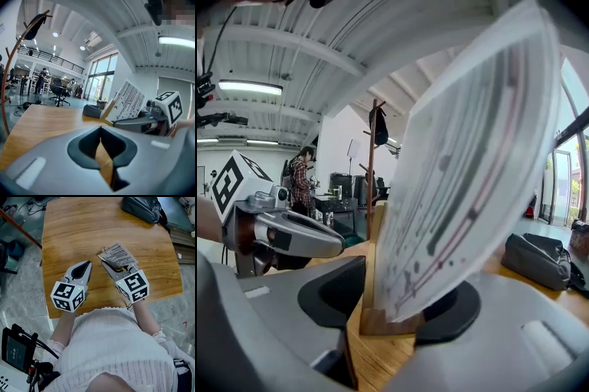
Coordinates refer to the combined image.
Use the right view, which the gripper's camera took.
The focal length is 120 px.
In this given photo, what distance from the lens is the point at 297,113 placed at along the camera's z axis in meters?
1.96

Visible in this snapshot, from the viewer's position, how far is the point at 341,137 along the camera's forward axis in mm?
2733

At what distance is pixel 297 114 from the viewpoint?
1.97 meters

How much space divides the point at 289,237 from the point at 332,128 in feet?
10.42

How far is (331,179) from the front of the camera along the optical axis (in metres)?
2.67

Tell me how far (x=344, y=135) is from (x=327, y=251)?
3403 mm

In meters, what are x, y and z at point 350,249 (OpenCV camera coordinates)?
(-0.183, 0.234, 0.457)

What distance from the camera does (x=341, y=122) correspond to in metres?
2.63

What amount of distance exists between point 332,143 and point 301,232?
3.10 meters

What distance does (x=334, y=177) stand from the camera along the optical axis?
2.71m

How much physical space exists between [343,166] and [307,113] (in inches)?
66.45

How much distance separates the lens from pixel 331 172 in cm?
264.9

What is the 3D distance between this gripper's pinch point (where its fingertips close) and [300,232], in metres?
0.09

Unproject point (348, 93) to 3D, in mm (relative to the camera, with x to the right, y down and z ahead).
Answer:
(-722, -1739, 1537)

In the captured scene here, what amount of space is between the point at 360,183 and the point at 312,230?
3.52m

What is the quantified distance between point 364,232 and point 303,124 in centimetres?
369.1

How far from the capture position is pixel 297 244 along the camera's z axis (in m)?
0.10

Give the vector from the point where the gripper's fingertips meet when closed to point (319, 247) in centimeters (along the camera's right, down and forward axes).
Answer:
(-6.9, 0.0, 0.5)

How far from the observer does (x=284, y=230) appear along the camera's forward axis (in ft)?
0.29

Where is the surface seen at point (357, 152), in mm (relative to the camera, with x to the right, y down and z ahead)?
(-818, -1007, 2546)
